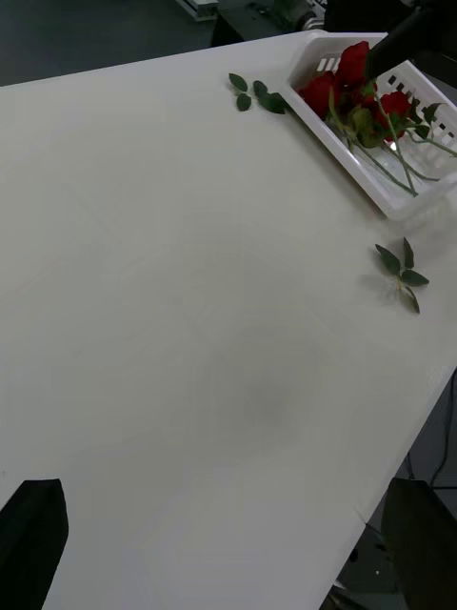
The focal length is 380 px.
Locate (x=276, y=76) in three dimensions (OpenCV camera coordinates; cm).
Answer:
(10.6, -48.3, 78.1)

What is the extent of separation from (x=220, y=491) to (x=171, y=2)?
288.8cm

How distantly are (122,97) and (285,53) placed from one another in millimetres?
459

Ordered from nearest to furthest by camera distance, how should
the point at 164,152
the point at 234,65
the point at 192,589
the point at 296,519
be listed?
1. the point at 192,589
2. the point at 296,519
3. the point at 164,152
4. the point at 234,65

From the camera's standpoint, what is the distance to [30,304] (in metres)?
0.391

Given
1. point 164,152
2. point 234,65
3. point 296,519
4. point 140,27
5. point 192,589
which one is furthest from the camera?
point 140,27

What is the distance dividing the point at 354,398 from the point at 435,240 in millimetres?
395

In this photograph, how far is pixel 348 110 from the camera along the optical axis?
2.324 feet

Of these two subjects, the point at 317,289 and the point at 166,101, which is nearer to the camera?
the point at 317,289

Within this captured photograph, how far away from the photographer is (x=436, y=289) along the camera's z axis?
617 millimetres

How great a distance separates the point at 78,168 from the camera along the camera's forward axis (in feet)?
1.632

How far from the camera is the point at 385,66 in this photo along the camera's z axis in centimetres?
31.1

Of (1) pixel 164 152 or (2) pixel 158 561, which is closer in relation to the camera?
(2) pixel 158 561

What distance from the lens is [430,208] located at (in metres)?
0.730

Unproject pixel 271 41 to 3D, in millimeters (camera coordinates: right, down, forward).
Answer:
(105, -610, 853)

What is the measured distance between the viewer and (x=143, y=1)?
7.292ft

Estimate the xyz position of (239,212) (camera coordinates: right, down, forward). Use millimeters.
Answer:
(19, -138, 554)

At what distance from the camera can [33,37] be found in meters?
1.757

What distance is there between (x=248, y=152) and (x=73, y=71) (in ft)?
5.218

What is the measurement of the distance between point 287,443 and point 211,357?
125 mm

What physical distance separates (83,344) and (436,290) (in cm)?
55.1

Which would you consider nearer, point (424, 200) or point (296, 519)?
point (296, 519)

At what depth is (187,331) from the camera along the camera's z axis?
434 millimetres
